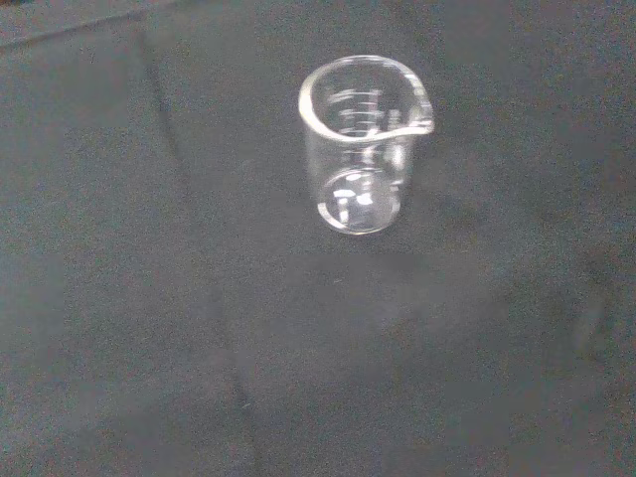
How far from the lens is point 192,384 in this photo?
15.44 inches

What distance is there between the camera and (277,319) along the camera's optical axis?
1.359 ft

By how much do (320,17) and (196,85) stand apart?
141 mm

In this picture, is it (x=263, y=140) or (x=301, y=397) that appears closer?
(x=301, y=397)

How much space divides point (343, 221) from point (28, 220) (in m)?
0.243

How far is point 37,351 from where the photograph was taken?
410mm

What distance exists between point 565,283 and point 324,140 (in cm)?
19.4

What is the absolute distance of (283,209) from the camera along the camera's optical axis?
0.463m

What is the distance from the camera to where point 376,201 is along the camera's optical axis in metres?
0.425

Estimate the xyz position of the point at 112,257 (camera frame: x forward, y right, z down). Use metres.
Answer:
(0.447, -0.152, 0.014)

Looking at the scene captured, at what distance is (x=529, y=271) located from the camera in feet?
1.393

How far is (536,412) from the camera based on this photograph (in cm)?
37.2

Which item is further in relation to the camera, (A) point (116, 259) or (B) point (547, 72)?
(B) point (547, 72)

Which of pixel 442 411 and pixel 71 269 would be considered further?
pixel 71 269

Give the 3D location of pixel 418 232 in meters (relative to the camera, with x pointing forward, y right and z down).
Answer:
(0.446, 0.072, -0.005)

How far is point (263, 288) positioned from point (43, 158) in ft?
0.742

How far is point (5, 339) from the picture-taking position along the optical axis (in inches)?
16.37

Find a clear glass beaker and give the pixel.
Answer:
(364,144)
